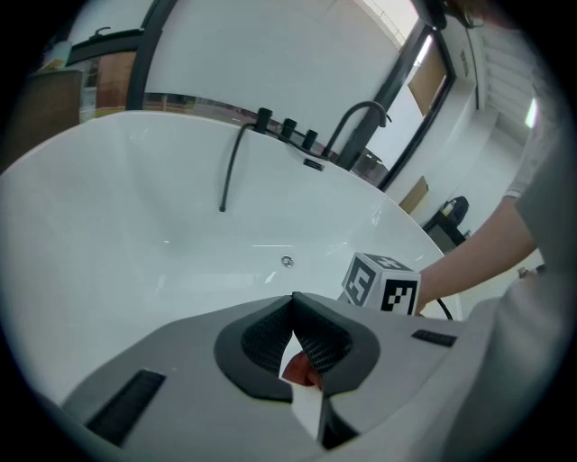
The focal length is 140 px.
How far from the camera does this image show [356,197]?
714 mm

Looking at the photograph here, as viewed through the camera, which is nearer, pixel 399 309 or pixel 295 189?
pixel 399 309

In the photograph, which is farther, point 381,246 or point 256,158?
point 381,246

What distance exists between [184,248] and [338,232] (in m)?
0.813

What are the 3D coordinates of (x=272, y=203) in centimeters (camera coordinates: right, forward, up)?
(-6.3, 53.2, 11.0)

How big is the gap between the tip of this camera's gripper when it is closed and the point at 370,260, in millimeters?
108

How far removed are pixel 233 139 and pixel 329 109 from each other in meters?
0.818

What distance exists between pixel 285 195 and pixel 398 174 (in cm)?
174.4

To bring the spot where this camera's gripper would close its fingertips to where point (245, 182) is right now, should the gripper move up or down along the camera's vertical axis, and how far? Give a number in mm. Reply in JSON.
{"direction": "up", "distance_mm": 219}

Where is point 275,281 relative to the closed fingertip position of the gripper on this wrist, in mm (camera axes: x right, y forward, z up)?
(-62, 428, -155)

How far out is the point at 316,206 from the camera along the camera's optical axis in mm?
634

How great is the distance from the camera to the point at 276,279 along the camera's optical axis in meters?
0.550

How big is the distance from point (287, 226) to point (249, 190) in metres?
0.249

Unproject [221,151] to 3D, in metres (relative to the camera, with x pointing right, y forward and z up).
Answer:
(-0.198, 0.345, 0.237)

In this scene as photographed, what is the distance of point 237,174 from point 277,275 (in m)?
0.421

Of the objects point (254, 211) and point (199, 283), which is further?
point (254, 211)

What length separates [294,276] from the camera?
595 mm

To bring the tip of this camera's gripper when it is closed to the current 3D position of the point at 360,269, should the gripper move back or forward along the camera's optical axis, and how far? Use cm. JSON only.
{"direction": "forward", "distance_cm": 5.6}

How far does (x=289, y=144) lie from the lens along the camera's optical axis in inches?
16.58

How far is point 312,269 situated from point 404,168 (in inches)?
69.84

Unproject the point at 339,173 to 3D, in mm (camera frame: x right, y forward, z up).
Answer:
(234, 577, 265)

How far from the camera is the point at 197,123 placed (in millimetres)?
270

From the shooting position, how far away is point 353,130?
2.934 feet

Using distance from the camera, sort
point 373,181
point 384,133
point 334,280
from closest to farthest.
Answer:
1. point 334,280
2. point 384,133
3. point 373,181

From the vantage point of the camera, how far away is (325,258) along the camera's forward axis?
76.3 centimetres

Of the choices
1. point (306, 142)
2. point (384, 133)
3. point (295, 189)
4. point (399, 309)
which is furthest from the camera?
point (384, 133)

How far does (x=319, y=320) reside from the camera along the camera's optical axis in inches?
2.93
